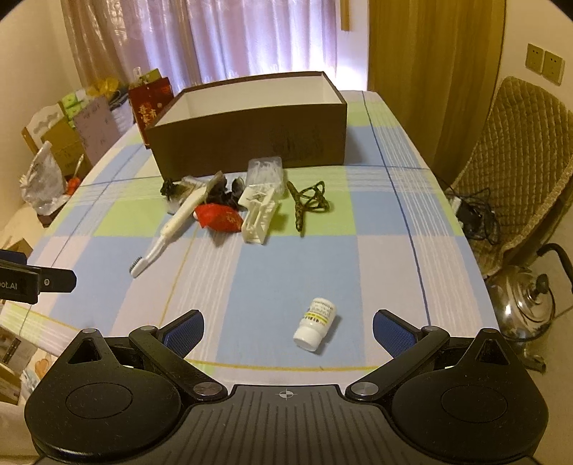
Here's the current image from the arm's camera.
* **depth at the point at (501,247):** 59.9 cm.
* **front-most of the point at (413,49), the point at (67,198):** The point at (413,49).
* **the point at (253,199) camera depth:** 33.7 cm.
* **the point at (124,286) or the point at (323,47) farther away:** The point at (323,47).
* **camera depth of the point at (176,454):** 3.5 cm.
